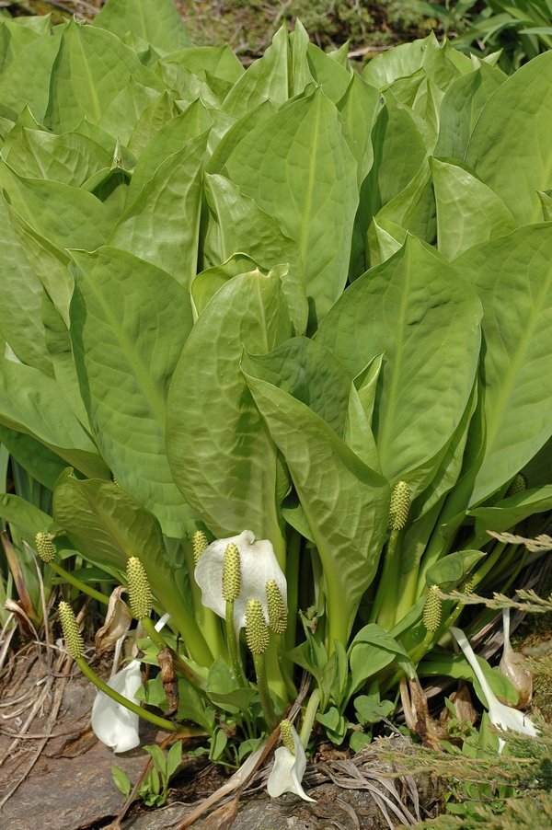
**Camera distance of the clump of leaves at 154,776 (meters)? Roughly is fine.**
1.7

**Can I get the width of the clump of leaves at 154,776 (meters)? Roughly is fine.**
0.1

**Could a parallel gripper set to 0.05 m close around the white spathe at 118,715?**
no

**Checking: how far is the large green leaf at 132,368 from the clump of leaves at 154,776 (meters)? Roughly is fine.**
0.6

